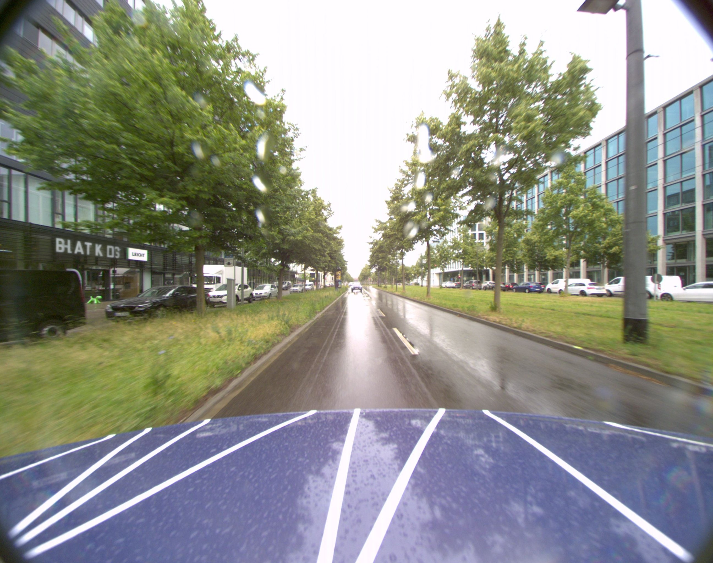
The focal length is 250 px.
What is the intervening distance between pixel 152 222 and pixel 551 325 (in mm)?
11137

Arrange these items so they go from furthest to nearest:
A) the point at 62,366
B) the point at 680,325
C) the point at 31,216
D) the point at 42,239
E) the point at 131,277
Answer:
1. the point at 131,277
2. the point at 42,239
3. the point at 31,216
4. the point at 680,325
5. the point at 62,366

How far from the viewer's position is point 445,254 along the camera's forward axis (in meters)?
48.3

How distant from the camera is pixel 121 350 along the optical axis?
17.6 ft

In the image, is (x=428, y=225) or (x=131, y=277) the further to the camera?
(x=131, y=277)

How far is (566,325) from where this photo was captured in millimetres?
7479

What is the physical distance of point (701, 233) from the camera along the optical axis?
2910 centimetres

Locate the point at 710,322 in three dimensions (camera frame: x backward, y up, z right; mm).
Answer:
(-7664, -1165, 10777)

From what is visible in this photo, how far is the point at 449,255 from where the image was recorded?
1919 inches

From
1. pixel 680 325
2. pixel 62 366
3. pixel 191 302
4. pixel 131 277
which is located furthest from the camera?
pixel 131 277

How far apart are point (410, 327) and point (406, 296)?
45.2ft

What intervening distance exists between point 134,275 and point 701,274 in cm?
6057

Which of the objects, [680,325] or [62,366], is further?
[680,325]

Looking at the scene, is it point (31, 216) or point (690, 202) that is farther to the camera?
point (690, 202)

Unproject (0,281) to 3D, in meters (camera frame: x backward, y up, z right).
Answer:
(-5.59, 0.05, -7.97)

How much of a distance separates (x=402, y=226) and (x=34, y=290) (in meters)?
18.3

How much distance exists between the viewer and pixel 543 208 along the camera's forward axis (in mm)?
20211

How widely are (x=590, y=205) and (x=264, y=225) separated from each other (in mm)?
21315

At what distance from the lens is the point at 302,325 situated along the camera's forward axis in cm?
920

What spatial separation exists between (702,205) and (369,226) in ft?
131

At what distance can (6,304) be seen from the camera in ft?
18.4

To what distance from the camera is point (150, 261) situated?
77.4 feet

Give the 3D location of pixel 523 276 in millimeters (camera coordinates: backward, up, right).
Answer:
(-63161, 2018, 41904)
